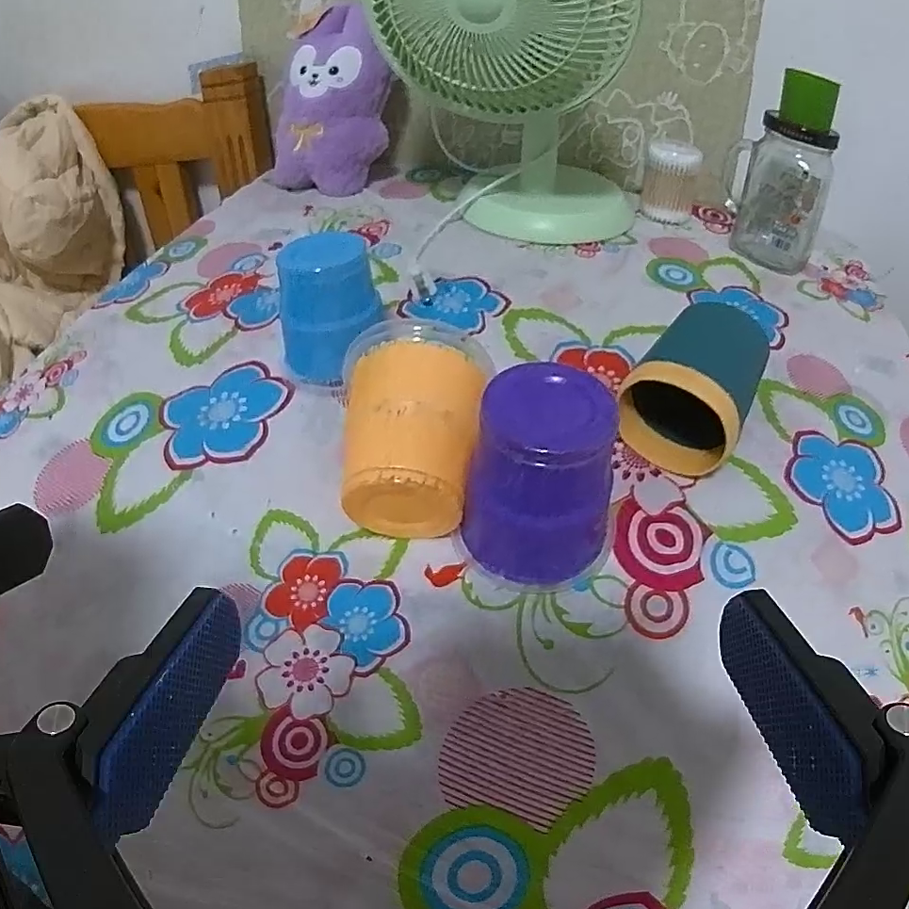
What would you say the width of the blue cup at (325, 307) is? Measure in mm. 61mm
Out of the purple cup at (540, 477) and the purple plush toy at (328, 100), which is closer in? the purple cup
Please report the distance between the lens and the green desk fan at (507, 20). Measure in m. 0.334m
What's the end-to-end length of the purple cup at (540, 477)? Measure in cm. 9.5cm
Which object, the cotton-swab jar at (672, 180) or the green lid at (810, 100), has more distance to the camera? the cotton-swab jar
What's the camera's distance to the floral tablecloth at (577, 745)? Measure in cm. 19.9cm
